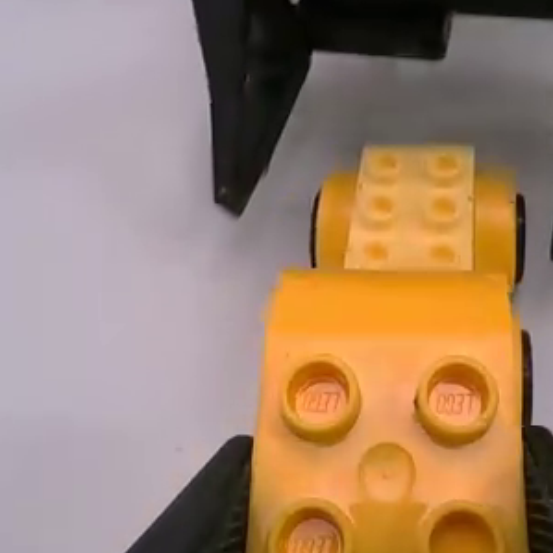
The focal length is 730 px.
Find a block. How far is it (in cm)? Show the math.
Pixel: (387, 500)
Endpoints: (254, 458), (522, 458)
Size in the image = 522 - 254 = 268 px
True size ~ 3.2 cm
Distance from the camera = focal length * true size / size in the image = 730 * 3.2 / 268 = 8.7 cm
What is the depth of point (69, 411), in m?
0.200
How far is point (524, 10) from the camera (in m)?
0.221
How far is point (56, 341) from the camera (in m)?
0.217
